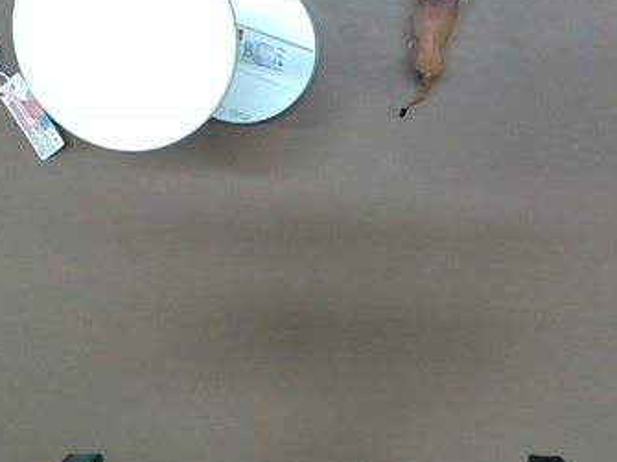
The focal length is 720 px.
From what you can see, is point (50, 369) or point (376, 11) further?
point (50, 369)

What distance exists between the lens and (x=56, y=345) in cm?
66.2

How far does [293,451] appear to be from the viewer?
0.670 meters

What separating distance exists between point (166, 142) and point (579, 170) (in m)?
0.363

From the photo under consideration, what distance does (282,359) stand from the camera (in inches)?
25.49

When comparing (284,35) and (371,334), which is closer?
(284,35)

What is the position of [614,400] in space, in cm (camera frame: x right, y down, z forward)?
(27.7, 15.3, 63.1)

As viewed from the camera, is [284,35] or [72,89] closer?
[72,89]

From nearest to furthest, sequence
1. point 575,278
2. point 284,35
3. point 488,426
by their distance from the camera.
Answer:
point 284,35 → point 575,278 → point 488,426

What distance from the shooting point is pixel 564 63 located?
0.562 meters

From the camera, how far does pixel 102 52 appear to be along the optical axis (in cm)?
37.1

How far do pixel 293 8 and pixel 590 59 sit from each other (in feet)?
0.798

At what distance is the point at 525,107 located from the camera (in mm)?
574

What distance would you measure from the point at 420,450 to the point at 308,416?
0.108 metres

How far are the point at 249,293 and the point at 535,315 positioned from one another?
0.824 feet

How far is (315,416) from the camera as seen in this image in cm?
65.9

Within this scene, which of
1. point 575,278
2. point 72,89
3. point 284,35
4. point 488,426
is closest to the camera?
point 72,89

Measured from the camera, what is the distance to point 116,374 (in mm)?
664

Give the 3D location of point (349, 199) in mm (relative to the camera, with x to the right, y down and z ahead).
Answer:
(35, -27, 606)

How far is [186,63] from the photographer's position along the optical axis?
36.8 centimetres

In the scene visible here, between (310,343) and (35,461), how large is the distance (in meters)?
0.286

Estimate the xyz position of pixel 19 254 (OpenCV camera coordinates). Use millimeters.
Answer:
(-251, 20, 642)

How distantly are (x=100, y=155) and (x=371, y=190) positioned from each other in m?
0.230
